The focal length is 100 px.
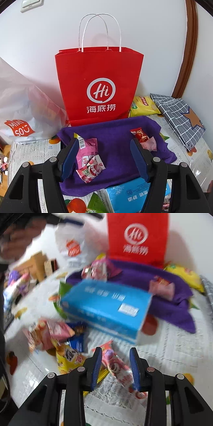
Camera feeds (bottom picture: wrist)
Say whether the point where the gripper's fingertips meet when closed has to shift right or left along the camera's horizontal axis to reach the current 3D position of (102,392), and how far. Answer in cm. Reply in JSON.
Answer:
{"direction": "left", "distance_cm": 2.1}

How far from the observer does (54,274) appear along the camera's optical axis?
44.0 cm

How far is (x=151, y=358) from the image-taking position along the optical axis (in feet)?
0.47

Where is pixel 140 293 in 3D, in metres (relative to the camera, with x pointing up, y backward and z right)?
(0.043, -0.160, 0.056)

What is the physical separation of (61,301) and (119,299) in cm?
10.8

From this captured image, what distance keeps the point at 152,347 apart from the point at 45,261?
1038 mm

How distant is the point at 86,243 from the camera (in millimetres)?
330

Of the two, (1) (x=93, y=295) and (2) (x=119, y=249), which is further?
(2) (x=119, y=249)

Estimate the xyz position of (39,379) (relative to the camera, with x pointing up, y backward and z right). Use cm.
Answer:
(-10.6, -12.9, -12.7)

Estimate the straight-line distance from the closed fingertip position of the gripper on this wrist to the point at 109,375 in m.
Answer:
0.04

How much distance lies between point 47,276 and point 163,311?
995 mm

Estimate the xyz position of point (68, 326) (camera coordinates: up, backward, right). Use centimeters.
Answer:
(-1.2, -17.2, -6.8)

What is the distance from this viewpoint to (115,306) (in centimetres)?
14.5

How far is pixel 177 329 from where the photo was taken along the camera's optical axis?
6.74 inches

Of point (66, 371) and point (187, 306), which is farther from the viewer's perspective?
point (187, 306)

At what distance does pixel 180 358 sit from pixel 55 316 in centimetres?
28.5

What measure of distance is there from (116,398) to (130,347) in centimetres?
8.7

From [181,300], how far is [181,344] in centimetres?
9.8

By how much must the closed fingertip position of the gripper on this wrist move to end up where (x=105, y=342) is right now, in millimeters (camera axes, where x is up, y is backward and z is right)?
(2, -47, -15)

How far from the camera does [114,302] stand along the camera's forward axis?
0.493 feet

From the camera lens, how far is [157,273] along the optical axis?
298 millimetres

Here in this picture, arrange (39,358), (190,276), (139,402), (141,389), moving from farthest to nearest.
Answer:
(190,276)
(39,358)
(139,402)
(141,389)

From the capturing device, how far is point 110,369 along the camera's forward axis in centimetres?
12.7

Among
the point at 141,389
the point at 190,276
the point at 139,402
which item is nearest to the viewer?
the point at 141,389

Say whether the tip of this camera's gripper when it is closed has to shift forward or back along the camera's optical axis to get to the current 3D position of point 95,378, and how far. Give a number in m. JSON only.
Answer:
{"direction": "back", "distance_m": 0.052}

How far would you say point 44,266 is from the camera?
717mm

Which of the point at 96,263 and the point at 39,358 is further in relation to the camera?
the point at 96,263
